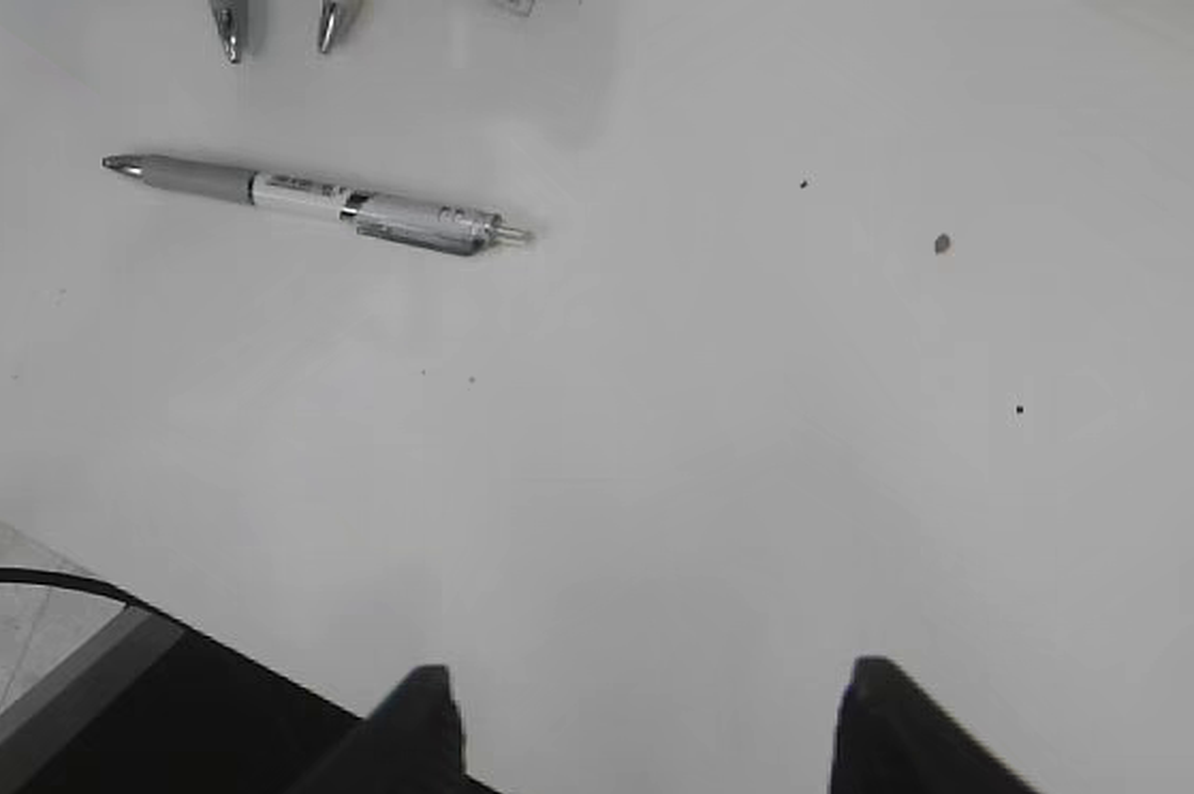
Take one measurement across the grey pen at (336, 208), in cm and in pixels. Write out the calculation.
Physical size ≈ 14.9 cm
Edges: (102, 166), (525, 242)
Apparent size = √((525 − 102)² + (242 − 166)²) = 430 px
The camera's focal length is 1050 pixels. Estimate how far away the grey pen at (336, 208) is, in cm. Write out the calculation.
Depth = focal length × physical size / apparent size = 1050 × 14.9 / 430 = 36.4 cm
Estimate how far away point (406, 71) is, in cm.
36.5
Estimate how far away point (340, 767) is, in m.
0.092
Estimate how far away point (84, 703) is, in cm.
65.5
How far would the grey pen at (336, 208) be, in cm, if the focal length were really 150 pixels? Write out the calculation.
Depth = focal length × physical size / apparent size = 150 × 14.9 / 430 = 5.2 cm
